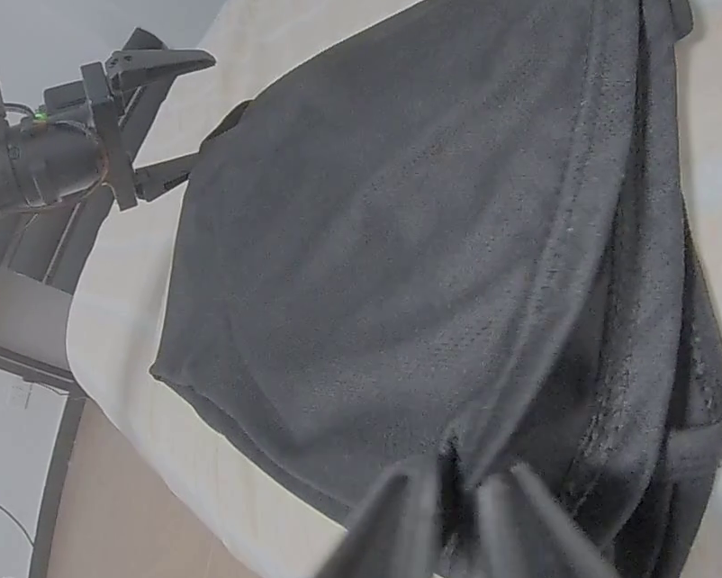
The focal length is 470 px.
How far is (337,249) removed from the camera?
179 mm

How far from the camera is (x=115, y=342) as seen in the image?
0.424 meters

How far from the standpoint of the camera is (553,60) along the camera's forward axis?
0.127 metres

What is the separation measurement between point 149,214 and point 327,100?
0.355 metres

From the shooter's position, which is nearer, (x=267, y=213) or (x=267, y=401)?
(x=267, y=401)

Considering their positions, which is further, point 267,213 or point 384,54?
point 267,213

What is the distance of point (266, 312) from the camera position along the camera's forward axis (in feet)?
0.663

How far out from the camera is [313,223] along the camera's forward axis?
0.195 m

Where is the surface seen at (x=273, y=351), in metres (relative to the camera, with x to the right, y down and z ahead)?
(-0.035, 0.025, 0.191)

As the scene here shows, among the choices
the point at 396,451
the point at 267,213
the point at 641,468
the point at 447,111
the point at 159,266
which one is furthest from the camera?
the point at 159,266

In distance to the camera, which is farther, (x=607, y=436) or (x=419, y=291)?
(x=419, y=291)

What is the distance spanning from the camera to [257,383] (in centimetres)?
19.3

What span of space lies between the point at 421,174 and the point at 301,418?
0.313ft

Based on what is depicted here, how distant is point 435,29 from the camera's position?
6.69 inches

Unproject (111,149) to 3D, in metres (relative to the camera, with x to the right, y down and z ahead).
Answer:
(-0.179, -0.092, 0.307)

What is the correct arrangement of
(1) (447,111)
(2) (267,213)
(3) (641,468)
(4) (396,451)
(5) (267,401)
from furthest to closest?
(2) (267,213)
(5) (267,401)
(1) (447,111)
(4) (396,451)
(3) (641,468)

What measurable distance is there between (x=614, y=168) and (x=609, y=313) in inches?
1.42

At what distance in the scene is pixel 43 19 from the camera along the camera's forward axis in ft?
6.120

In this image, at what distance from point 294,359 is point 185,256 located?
0.152 m

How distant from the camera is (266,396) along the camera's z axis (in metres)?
0.186

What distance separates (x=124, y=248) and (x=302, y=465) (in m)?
0.458

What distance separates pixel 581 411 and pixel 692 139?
0.270 ft

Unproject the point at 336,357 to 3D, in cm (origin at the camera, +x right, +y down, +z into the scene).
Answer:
(-0.9, 2.4, 16.2)
